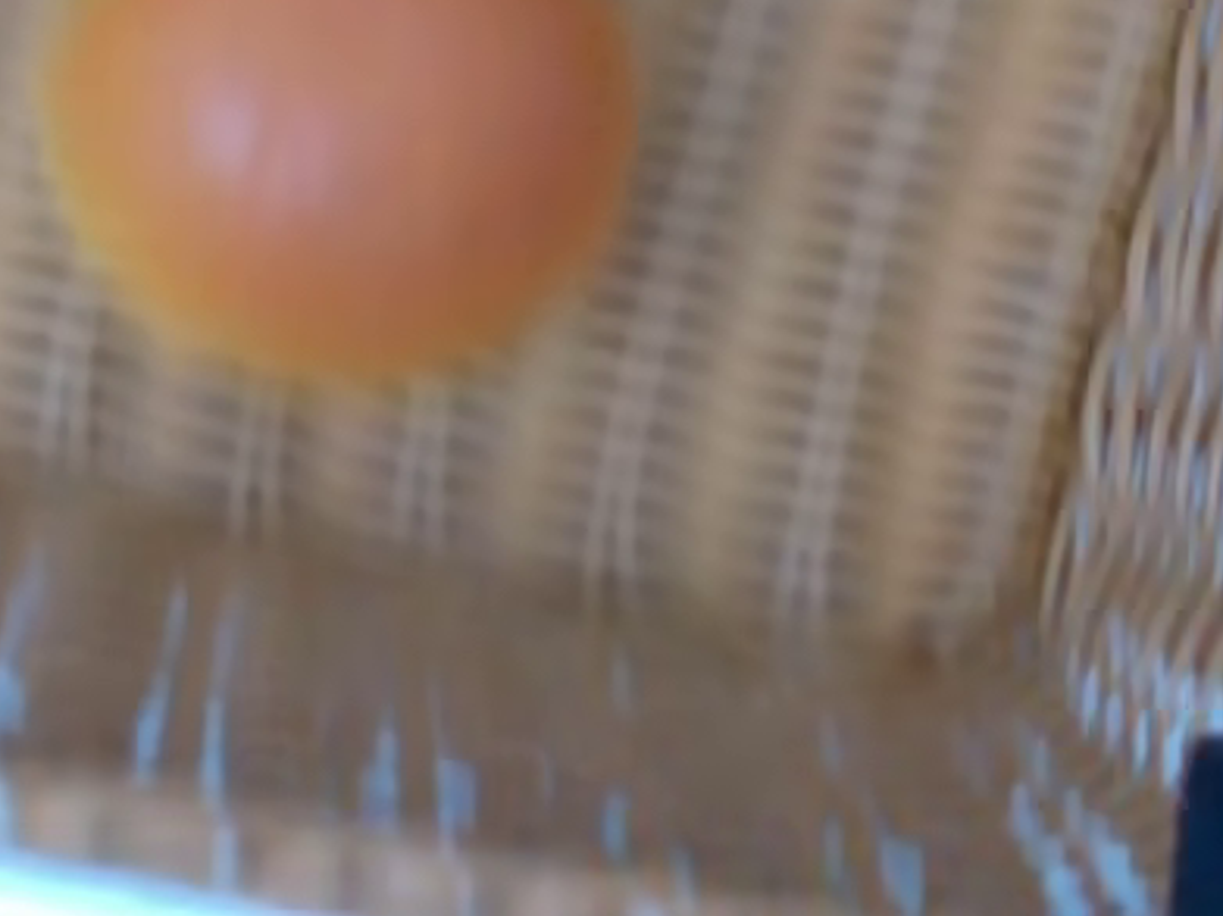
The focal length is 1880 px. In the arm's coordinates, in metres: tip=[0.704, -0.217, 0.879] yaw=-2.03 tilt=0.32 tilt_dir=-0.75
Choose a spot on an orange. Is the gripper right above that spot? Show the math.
Orange: pixel (342, 117)
Where the gripper would land: (331, 540)
Gap right in the picture ≈ -0.002 m
Gap up in the picture ≈ 0.051 m
Picture right, in the arm's axes = (cos(yaw), sin(yaw)) = (cos(-2.03), sin(-2.03)) = (-0.443, -0.896)
Picture up, in the arm's axes = (-sin(yaw), cos(yaw)) = (0.896, -0.443)
Move = gap right * picture right + gap up * picture up = -0.002 * (-0.443, -0.896) + 0.051 * (0.896, -0.443) = (0.047, -0.021) m
Target = tip + move = (0.704, -0.217) + (0.047, -0.021) = (0.751, -0.238) m
Length of the move = sqrt(0.047^2 + (-0.021)^2) = 0.051 m
Lined up (within 0.02 m)? 0.051 >= 0.02, so no
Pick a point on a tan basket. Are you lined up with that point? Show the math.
Tan basket: pixel (767, 639)
Where the gripper would land: (331, 540)
Gap right in the picture ≈ 0.055 m
Gap up in the picture ≈ -0.014 m
Picture right, in the arm's axes = (cos(yaw), sin(yaw)) = (cos(-2.03), sin(-2.03)) = (-0.443, -0.896)
Picture up, in the arm's axes = (-sin(yaw), cos(yaw)) = (0.896, -0.443)
Move = gap right * picture right + gap up * picture up = 0.055 * (-0.443, -0.896) + (-0.014) * (0.896, -0.443) = (-0.037, -0.043) m
Target = tip + move = (0.704, -0.217) + (-0.037, -0.043) = (0.667, -0.260) m
Length of the move = sqrt((-0.037)^2 + (-0.043)^2) = 0.057 m
Lined up (within 0.02 m)? 0.057 >= 0.02, so no
